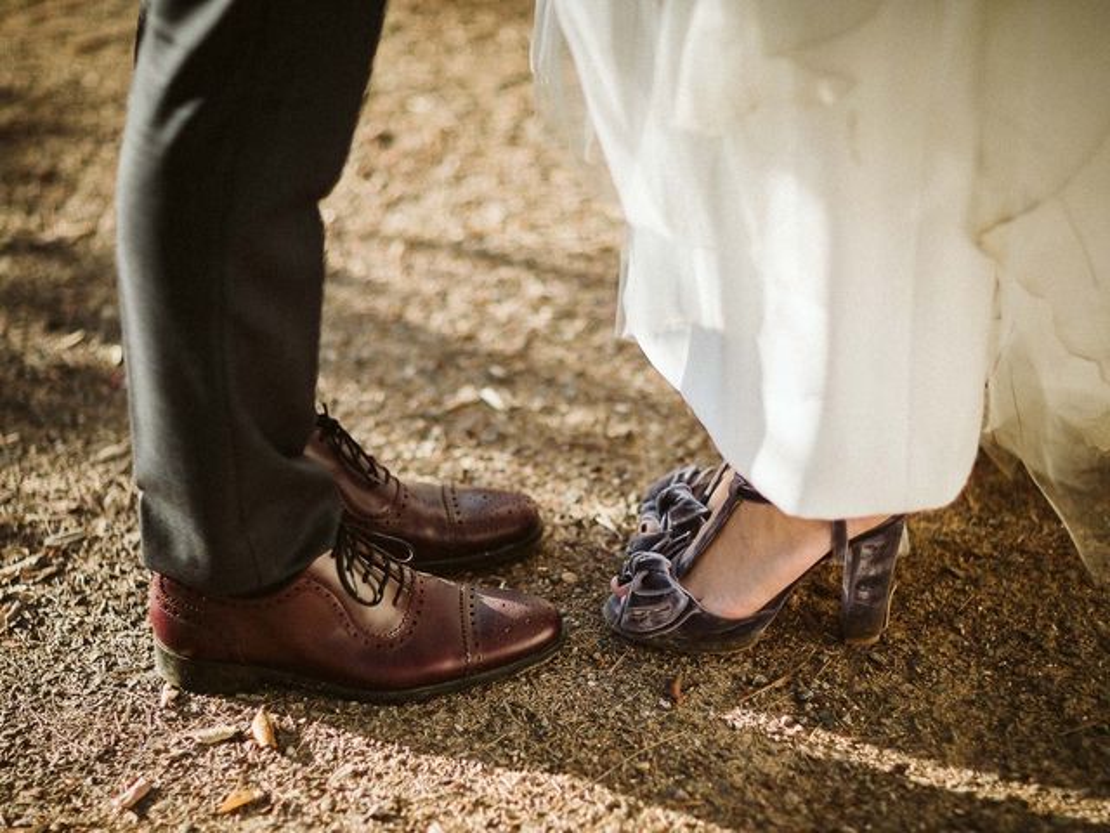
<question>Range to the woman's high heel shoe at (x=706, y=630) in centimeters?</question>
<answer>109.1cm</answer>
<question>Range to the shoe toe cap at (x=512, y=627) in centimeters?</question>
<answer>108.1cm</answer>
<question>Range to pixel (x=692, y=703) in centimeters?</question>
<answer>106.5cm</answer>
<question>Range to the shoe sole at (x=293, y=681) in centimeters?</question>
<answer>106.3cm</answer>
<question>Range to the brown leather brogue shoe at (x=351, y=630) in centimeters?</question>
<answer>104.2cm</answer>
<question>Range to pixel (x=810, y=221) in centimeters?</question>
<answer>93.7cm</answer>
